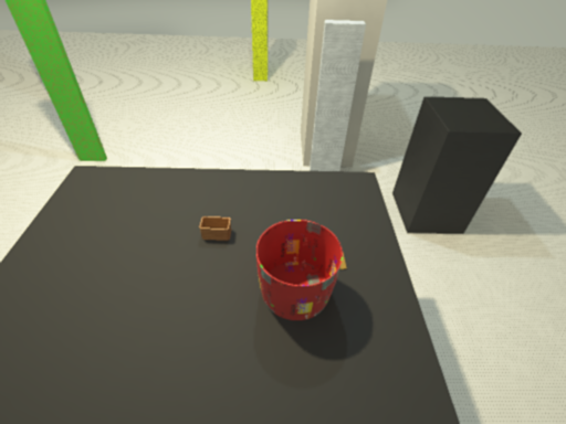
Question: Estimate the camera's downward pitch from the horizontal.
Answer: 43 deg

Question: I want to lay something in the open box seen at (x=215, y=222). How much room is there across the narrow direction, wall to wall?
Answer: 4.6 cm

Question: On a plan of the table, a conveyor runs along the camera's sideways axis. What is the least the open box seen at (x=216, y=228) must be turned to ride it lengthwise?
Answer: 1 deg

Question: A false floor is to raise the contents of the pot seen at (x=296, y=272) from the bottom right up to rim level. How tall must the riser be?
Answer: 15.7 cm

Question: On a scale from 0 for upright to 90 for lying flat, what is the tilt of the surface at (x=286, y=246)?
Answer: 5 deg

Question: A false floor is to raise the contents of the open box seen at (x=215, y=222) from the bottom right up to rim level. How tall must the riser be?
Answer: 4.5 cm

